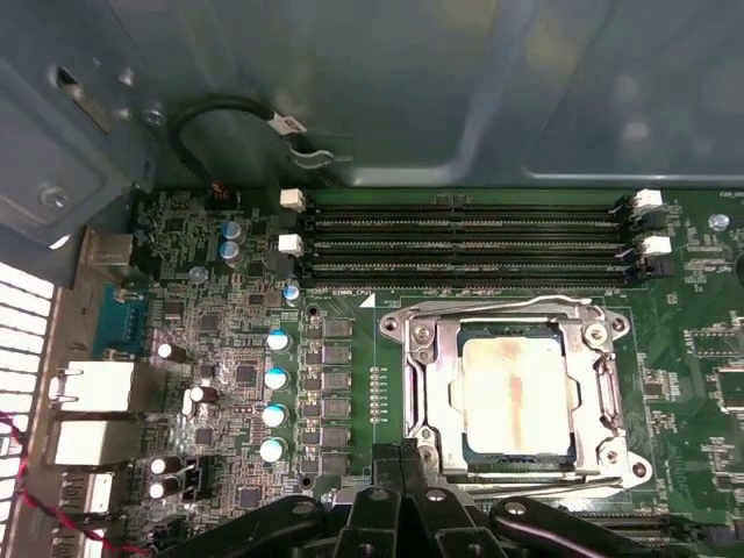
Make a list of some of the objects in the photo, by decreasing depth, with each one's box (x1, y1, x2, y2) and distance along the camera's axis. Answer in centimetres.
1. black RAM slot: [315, 205, 615, 221]; 20.2 cm
2. black RAM slot: [314, 250, 622, 266]; 19.6 cm
3. blue-topped capacitor: [221, 221, 245, 245]; 19.4 cm
4. black RAM slot: [301, 272, 627, 288]; 19.3 cm
5. blue-topped capacitor: [219, 241, 243, 267]; 19.1 cm
6. blue-topped capacitor: [282, 284, 301, 307]; 18.5 cm
7. green motherboard: [99, 189, 744, 543]; 18.1 cm
8. blue-topped capacitor: [266, 329, 292, 352]; 17.9 cm
9. blue-topped capacitor: [264, 367, 291, 391]; 17.5 cm
10. blue-topped capacitor: [262, 403, 288, 428]; 17.2 cm
11. blue-topped capacitor: [259, 437, 287, 463]; 16.9 cm
12. black RAM slot: [575, 513, 665, 531]; 16.7 cm
13. black cable: [166, 94, 314, 185]; 15.2 cm
14. red wire: [0, 412, 150, 556]; 13.3 cm

